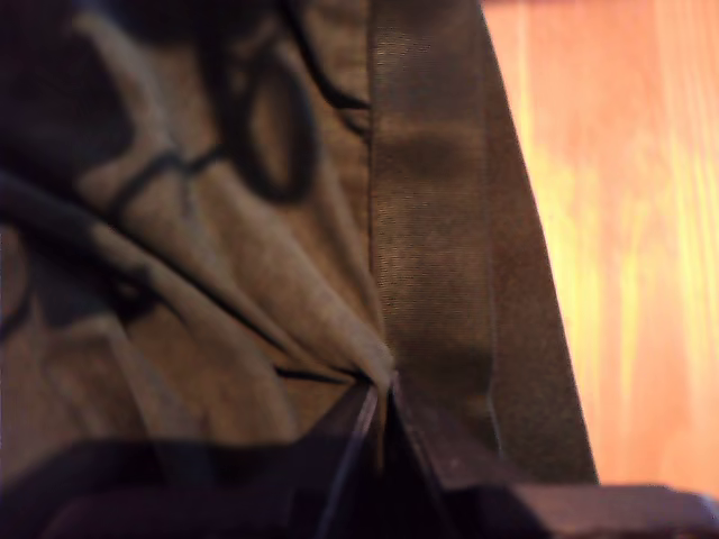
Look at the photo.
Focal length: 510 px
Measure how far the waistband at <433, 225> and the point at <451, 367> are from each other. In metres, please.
0.038 m

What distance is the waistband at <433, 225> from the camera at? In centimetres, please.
13.8 cm

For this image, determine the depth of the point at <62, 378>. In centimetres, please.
12.1 cm

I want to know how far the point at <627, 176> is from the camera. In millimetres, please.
154 mm

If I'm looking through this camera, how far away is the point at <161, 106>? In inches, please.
5.3 in

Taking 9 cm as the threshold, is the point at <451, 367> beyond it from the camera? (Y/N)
Y

